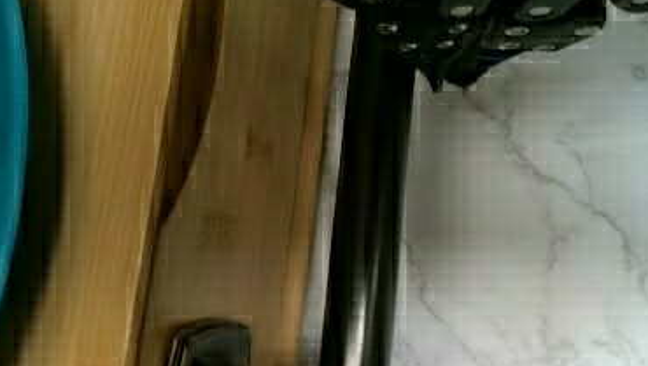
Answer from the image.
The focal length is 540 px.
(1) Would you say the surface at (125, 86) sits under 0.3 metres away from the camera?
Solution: Yes.
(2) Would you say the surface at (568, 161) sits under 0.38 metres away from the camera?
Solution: Yes.
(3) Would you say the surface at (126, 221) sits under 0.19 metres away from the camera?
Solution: Yes.
